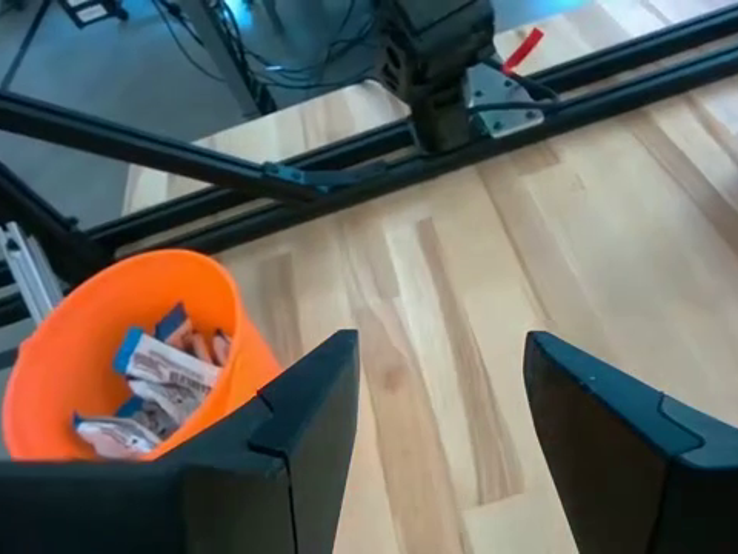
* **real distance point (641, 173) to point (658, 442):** 41.0 cm
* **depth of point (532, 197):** 42.3 cm
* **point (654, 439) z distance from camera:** 6.0 cm
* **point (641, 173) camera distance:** 40.4 cm
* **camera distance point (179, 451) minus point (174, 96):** -229.0 cm
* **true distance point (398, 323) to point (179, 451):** 33.2 cm
